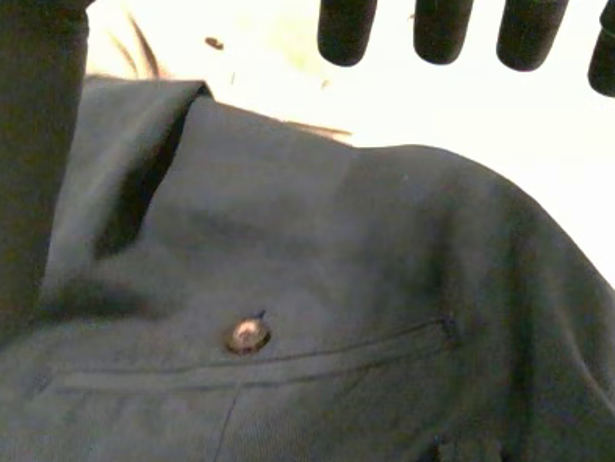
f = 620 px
how far away is the buttoned back pocket at (249, 335) from the camera in this shot
[A] 12.6 centimetres
[B] 7.8 centimetres
[C] 20.3 centimetres

C

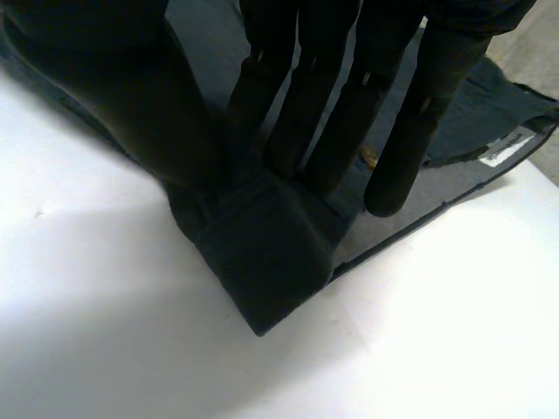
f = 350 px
how far away is the spot at pixel (544, 85) from the camera in this shot
[A] 52.3 centimetres
[B] 87.4 centimetres

A

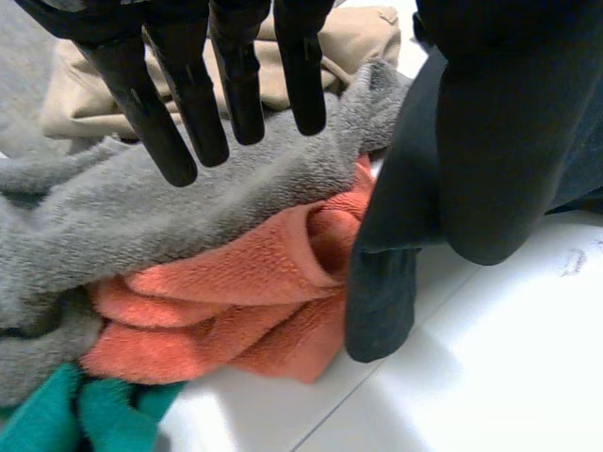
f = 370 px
how far away is the spot at pixel (274, 124) from the camera in this shot
[A] 25.3 centimetres
[B] 50.8 centimetres

A

